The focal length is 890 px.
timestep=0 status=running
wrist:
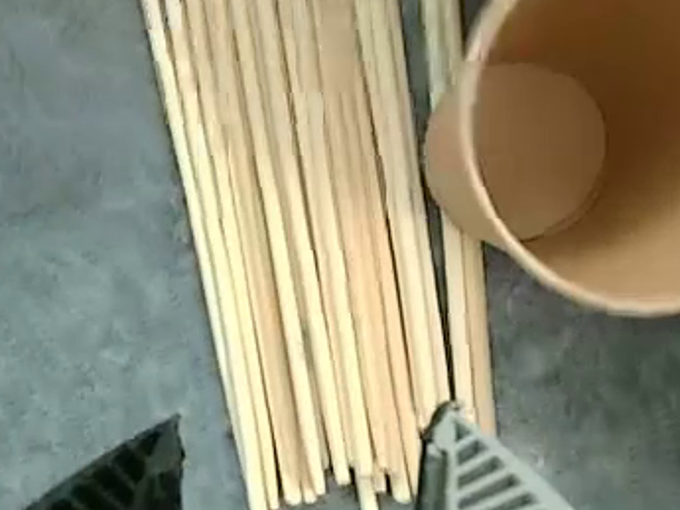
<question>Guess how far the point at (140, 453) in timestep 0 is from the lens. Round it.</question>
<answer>Roughly 12 cm.</answer>
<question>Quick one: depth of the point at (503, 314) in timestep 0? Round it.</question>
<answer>Roughly 28 cm.</answer>
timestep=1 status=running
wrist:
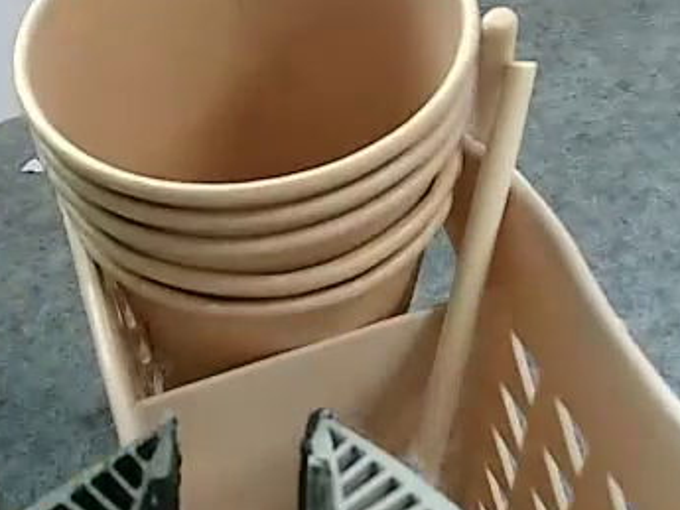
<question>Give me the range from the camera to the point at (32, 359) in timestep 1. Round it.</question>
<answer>Roughly 33 cm.</answer>
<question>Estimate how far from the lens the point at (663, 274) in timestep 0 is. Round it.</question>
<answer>Roughly 20 cm.</answer>
